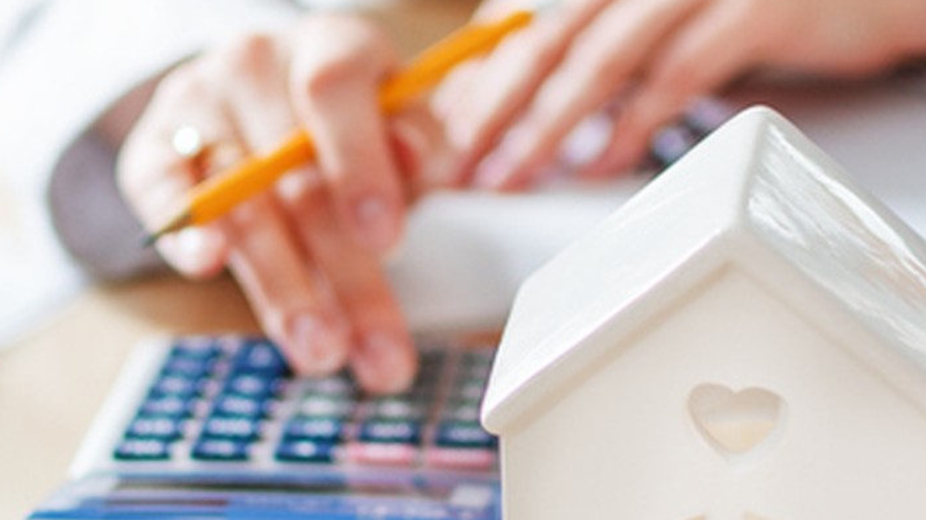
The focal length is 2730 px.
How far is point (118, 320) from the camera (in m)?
0.815
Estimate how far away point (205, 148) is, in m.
0.812
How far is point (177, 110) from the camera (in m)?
0.825
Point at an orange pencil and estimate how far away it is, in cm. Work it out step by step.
Location: (308, 151)
Edge pixels: (148, 239), (549, 0)
Apparent size = sqrt((549 - 148)**2 + (239 - 0)**2) = 467 px
Real size ~ 13.5 cm
Distance = focal length * real size / apparent size = 2730 * 13.5 / 467 = 78.9 cm
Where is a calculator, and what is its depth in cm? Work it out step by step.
Location: (281, 459)
Edge pixels: (70, 469), (497, 459)
Apparent size = sqrt((497 - 70)**2 + (469 - 459)**2) = 427 px
Real size ~ 10.7 cm
Distance = focal length * real size / apparent size = 2730 * 10.7 / 427 = 68.4 cm
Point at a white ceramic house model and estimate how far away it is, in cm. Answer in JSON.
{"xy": [740, 512], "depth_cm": 54.9}
